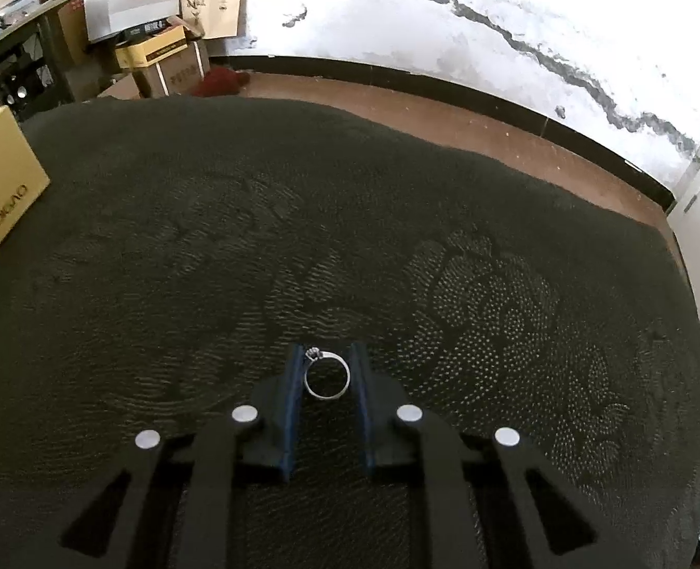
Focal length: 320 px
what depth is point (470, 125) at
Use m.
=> 1.08 m
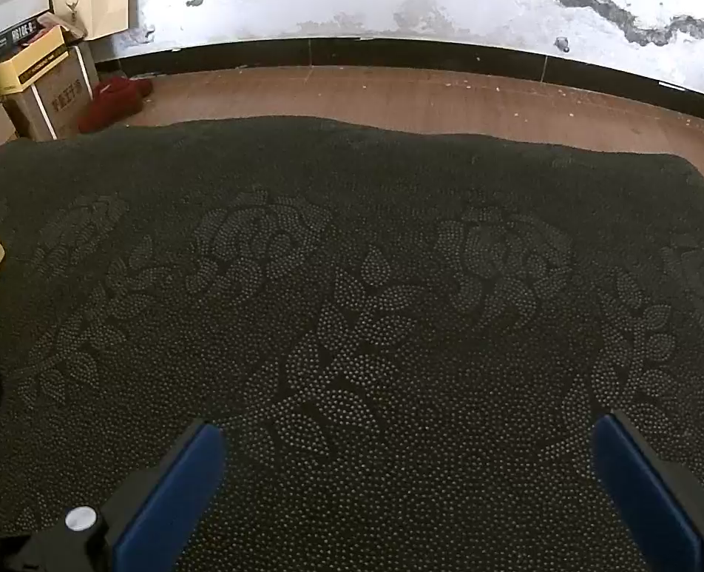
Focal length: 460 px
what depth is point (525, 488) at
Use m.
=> 0.18 m
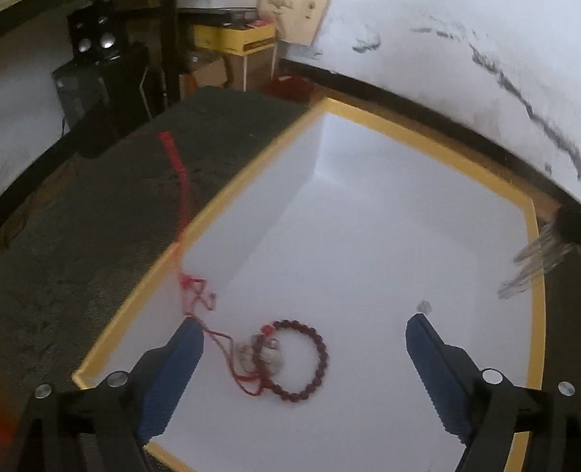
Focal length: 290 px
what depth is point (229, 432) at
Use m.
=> 0.17 m
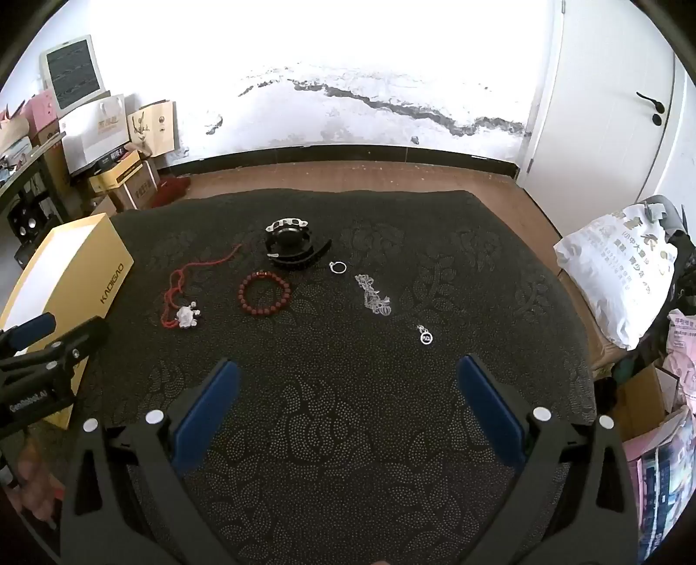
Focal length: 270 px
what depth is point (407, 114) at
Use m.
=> 1.27 m
